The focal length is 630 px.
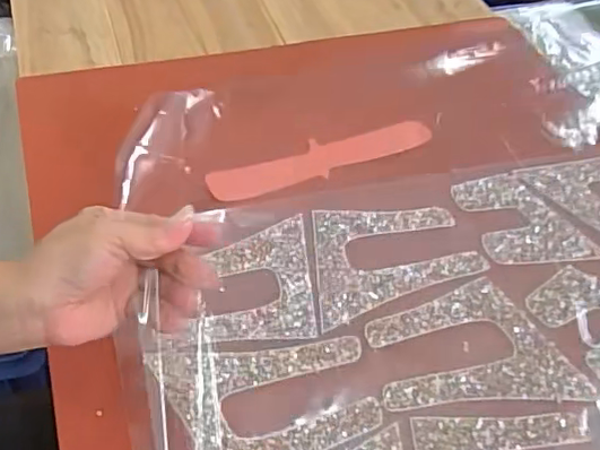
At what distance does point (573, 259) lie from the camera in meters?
0.593

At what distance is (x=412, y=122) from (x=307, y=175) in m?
0.131

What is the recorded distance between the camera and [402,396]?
1.589ft

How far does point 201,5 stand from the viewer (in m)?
0.769

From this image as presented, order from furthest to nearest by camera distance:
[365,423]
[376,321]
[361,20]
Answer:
1. [361,20]
2. [376,321]
3. [365,423]

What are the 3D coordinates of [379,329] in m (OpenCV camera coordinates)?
(0.059, 0.081, 0.515)

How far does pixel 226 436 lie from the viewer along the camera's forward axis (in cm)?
44.2

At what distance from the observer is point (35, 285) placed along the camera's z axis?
33.5 cm

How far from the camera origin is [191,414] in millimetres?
444

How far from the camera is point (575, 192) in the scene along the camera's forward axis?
643mm

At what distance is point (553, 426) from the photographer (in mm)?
488

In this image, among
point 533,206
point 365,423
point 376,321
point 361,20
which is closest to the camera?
point 365,423

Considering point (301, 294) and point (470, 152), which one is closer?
point (301, 294)

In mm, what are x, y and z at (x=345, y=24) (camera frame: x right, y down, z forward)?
(55, -258, 822)

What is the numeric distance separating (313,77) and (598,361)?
0.374 meters

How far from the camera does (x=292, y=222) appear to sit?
0.571m

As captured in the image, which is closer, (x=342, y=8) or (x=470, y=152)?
(x=470, y=152)

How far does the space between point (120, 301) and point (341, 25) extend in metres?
0.560

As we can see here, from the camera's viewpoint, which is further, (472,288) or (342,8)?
(342,8)

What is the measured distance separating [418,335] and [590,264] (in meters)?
0.178

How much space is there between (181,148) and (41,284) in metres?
0.123

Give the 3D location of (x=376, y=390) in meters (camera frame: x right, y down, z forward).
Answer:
(0.054, 0.121, 0.483)

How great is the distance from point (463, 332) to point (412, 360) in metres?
0.053
